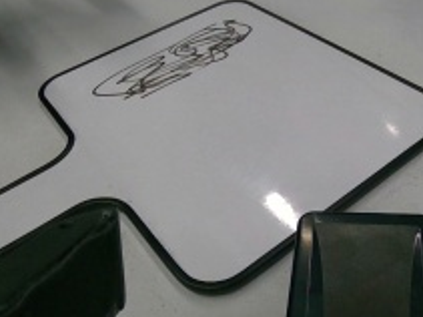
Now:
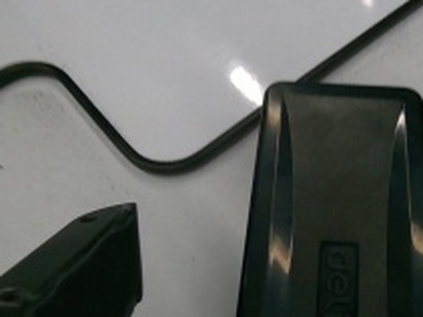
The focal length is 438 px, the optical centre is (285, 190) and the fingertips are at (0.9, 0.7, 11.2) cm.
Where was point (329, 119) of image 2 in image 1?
[354, 243]
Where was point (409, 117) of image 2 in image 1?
out of view
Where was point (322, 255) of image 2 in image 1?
out of view
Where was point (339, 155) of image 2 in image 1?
[365, 275]
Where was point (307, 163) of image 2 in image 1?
[336, 282]
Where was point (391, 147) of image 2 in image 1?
[410, 266]
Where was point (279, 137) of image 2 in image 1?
[311, 259]
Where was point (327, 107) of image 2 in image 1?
[352, 232]
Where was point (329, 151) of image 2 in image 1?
[355, 271]
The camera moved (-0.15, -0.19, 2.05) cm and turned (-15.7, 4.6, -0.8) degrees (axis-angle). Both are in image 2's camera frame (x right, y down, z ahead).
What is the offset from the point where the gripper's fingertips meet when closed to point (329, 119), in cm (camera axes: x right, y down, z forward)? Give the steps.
In image 1: (354, 243)
Lens distortion: small
Corrected for the turn = (354, 243) rotated by (15.7, -4.6, 0.8) degrees = (318, 123)
Shift in x = 318 - 329 = -11 px
Pixels from centre = 318 - 285 = 33 px
Depth = (focal length × move right - pixels from centre × move ahead) / shift = (438 × (-0.15) - 33 × 2.05) / (-11) = (-65.7 - 67.65) / (-11) = -133.35 / (-11) = 12.1 cm
Right of the camera = (x - centre x) × depth / focal length = (329 - 285) × 12.1 / 438 = 1.2 cm
Down from the camera = (y - centre y) × depth / focal length = (119 - 190) × 12.1 / 438 = -2.0 cm
From the fingertips = (right, down, depth) - fingertips = (1.2, -2.0, 12.1) - (0.9, 0.7, 11.2) = (0.3, -2.7, 0.9) cm
Is that point where the fingertips would close? no
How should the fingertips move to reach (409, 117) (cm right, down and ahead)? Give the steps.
In image 1: out of view, so can't triangulate
Depth ≈ 12.6 cm
Right of the camera = (x - centre x) × depth / focal length = (409 - 285) × 12.6 / 438 = 3.6 cm
Down from the camera = (y - centre y) × depth / focal length = (117 - 190) × 12.6 / 438 = -2.1 cm
From the fingertips = (right, down, depth) - fingertips = (3.6, -2.1, 12.6) - (0.9, 0.7, 11.2) = (2.7, -2.8, 1.4) cm
Is that point where the fingertips would close? no
